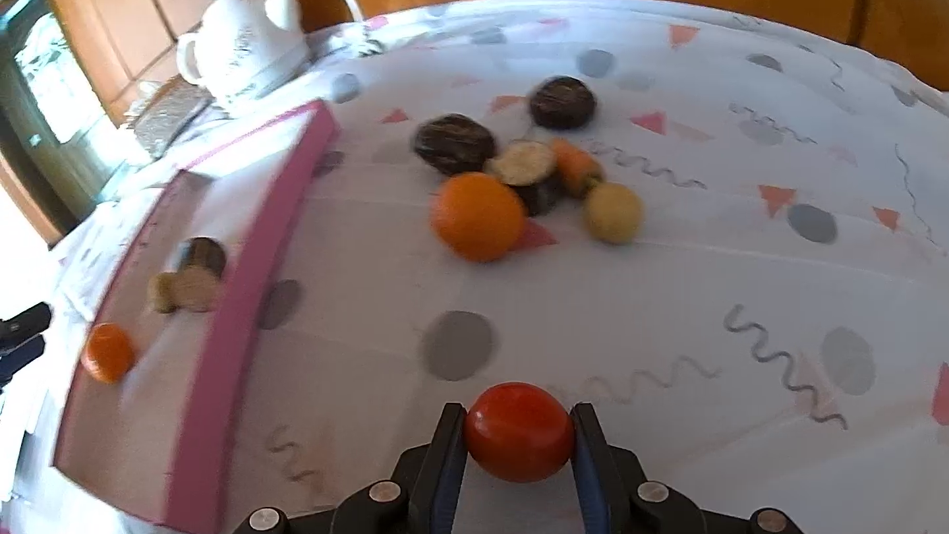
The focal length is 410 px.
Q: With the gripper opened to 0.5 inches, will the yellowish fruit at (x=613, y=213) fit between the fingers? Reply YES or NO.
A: NO
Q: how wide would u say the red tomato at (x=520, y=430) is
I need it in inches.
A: 1.2 inches
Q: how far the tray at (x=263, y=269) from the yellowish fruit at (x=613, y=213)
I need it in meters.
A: 0.177 meters
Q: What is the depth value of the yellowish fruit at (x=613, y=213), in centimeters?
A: 16.6 centimeters
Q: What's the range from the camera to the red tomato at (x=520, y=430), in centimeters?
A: 10.3 centimeters
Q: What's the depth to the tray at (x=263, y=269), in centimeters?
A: 18.3 centimeters
